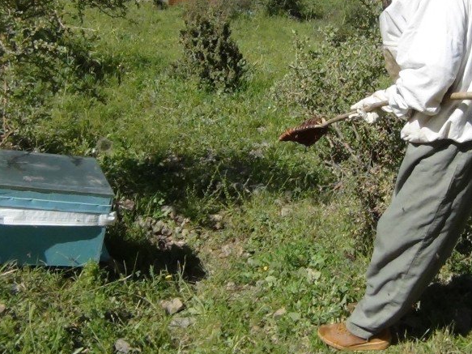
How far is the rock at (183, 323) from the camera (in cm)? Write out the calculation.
Opposite edges: (170, 322), (193, 322)
Physical span ≈ 11.5 cm
Span in pixels = 193 - 170 = 23 px
Focal length ≈ 650 px
Depth = focal length × physical span / span in pixels = 650 × 11.5 / 23 = 325.0 cm
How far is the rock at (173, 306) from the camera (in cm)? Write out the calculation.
Opposite edges: (163, 308), (183, 302)
Physical span ≈ 10.7 cm
Span in pixels = √((183 - 163)² + (308 - 302)²) = 21 px
Depth = focal length × physical span / span in pixels = 650 × 10.7 / 21 = 331.2 cm
